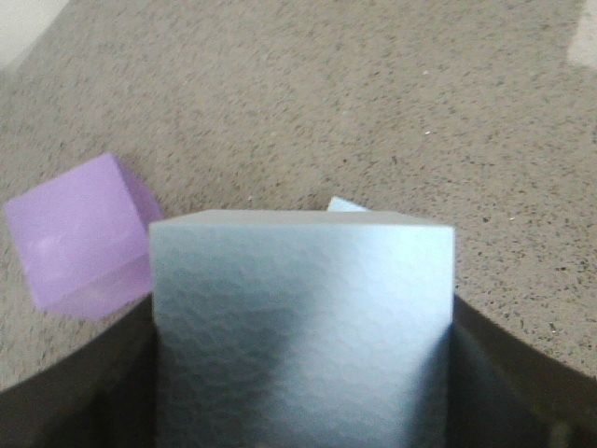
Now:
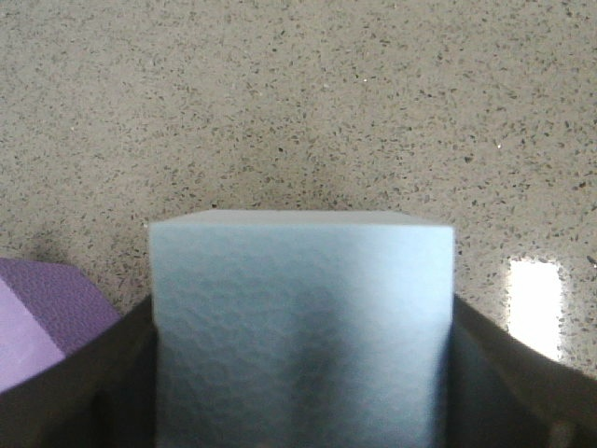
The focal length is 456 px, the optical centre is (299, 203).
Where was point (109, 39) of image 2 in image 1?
[236, 27]
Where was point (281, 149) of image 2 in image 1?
[345, 161]
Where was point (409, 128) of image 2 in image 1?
[449, 181]
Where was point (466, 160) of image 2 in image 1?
[485, 220]
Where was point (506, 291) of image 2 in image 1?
hidden
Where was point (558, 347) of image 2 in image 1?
hidden
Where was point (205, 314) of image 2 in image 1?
moved
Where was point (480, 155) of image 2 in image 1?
[496, 220]
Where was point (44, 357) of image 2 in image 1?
[136, 243]
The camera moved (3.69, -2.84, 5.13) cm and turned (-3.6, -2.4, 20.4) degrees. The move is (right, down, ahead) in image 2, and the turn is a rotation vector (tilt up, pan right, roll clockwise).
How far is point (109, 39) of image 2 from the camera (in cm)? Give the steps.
In image 1: (236, 27)
Lens distortion: small
With the camera's turn undone = (236, 27) rotated by (3.6, 2.4, -20.4) degrees = (190, 26)
Shift in x = 190 − 109 = 81 px
Pixels from centre = 190 − 299 = -109 px
Depth = (focal length × move right − pixels from centre × move ahead) ÷ shift = (456 × 3.69 − (-109) × 5.13) ÷ 81 = (1682.64 − (-559.17)) ÷ 81 = 2241.81 ÷ 81 = 27.7 cm
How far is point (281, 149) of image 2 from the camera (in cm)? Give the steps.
In image 1: (345, 161)
Lens distortion: small
With the camera's turn undone = (345, 161) rotated by (3.6, 2.4, -20.4) degrees = (342, 115)
Shift in x = 342 − 281 = 61 px
Pixels from centre = 342 − 299 = 43 px
Depth = (focal length × move right − pixels from centre × move ahead) ÷ shift = (456 × 3.69 − 43 × 5.13) ÷ 61 = (1682.64 − 220.59) ÷ 61 = 1462.05 ÷ 61 = 24.0 cm
